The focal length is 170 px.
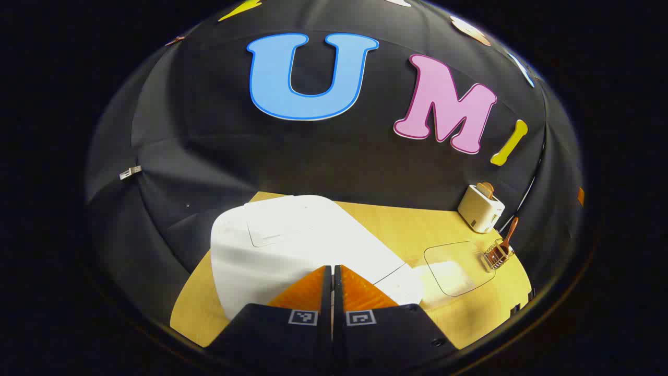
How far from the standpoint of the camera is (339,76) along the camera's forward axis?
0.32m

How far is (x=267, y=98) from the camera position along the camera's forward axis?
1.136ft

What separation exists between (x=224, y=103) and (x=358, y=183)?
1.721 feet

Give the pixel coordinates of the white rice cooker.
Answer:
(292, 250)

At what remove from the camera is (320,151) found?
477 millimetres

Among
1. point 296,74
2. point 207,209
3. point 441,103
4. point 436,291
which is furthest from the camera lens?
point 207,209

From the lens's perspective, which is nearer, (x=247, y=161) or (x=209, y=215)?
(x=247, y=161)

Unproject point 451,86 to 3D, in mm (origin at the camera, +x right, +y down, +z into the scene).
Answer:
(342, -343, 293)

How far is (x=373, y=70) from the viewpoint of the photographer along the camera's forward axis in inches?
11.87

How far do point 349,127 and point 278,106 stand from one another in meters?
0.20

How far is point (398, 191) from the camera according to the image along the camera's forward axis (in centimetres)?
59.1

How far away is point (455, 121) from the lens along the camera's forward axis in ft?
1.22

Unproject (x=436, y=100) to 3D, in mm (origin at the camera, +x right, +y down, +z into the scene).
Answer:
(289, -293, 335)

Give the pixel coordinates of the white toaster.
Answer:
(480, 209)

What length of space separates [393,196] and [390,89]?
16.98 inches

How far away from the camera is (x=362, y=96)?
355mm

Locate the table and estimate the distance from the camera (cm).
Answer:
[376, 219], 59.9 cm

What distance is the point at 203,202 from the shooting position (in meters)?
0.56

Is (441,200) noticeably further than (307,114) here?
Yes

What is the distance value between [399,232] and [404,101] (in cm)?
48.0
